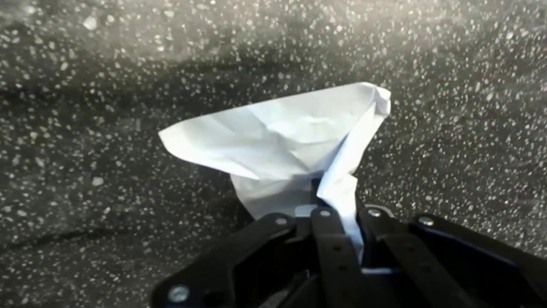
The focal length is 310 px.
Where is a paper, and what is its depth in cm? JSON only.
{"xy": [283, 141], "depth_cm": 15.5}
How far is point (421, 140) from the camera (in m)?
0.177
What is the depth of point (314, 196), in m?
0.149
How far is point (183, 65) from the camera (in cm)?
14.7
